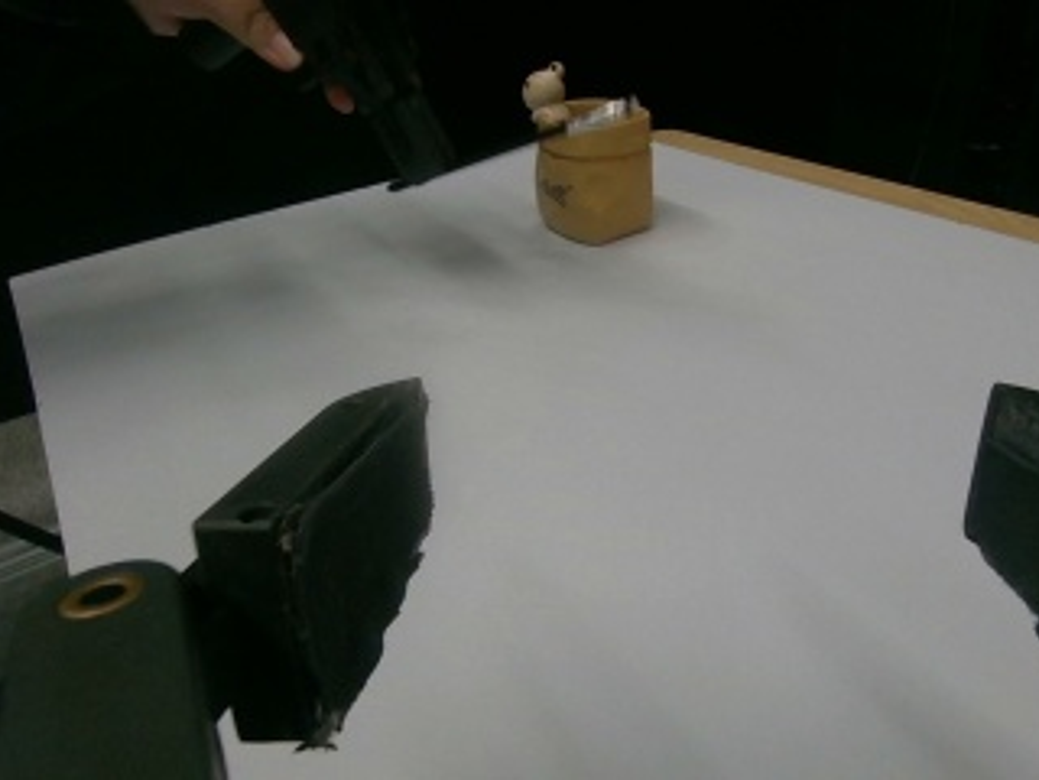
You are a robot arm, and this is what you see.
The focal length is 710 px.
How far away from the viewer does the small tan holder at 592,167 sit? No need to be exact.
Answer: I'd estimate 0.44 metres.
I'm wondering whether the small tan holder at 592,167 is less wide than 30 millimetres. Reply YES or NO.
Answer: NO
